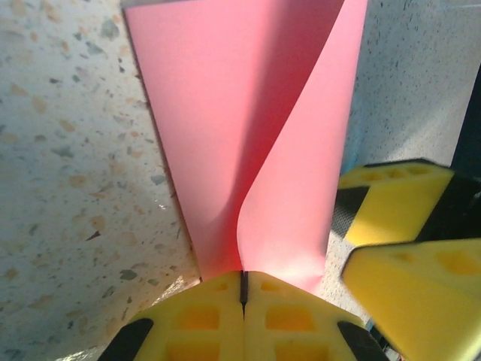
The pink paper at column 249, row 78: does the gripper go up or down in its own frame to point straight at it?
up
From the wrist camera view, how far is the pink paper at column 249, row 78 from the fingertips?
6.3 cm
